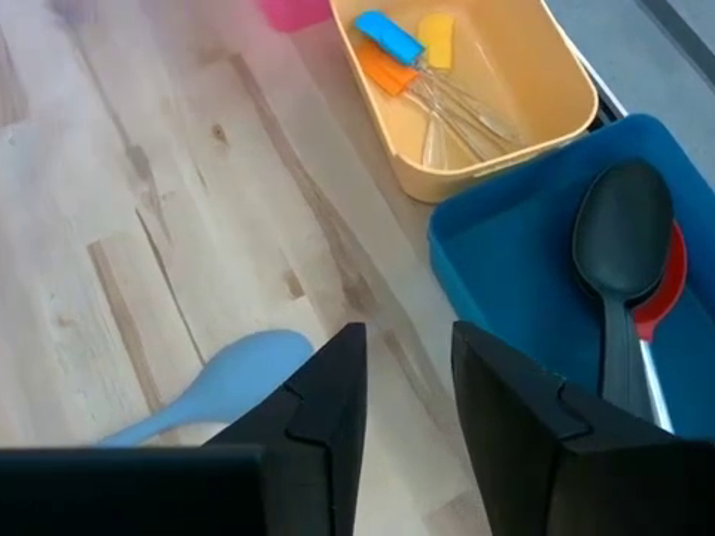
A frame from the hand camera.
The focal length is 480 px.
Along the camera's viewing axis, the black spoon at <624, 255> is 32.9 cm out.
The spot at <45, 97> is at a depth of 41.0 cm.
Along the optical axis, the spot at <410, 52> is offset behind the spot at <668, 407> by 6.6 cm.
